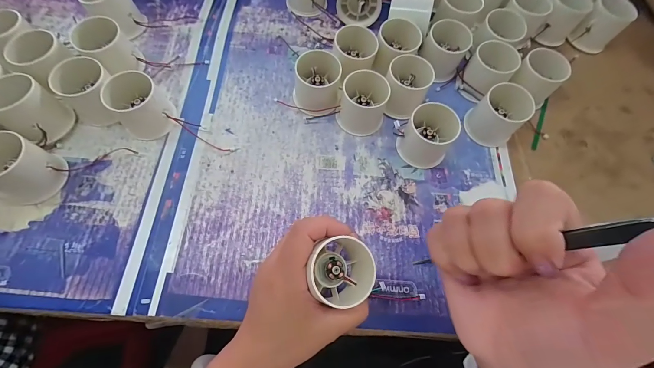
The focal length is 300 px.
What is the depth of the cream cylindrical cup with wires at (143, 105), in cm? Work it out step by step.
Edges: (112, 75), (169, 132)
Actual size ≈ 8.7 cm
Size in the image = sqrt((169 - 112)^2 + (132 - 75)^2) = 81 px
Distance from the camera = focal length * actual size / size in the image = 300 * 8.7 / 81 = 32.2 cm
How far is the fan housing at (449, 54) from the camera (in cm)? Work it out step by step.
Edges: (466, 26), (434, 81)
Actual size ≈ 7.9 cm
Size in the image = sqrt((466 - 434)^2 + (81 - 26)^2) = 64 px
Distance from the camera = focal length * actual size / size in the image = 300 * 7.9 / 64 = 37.0 cm
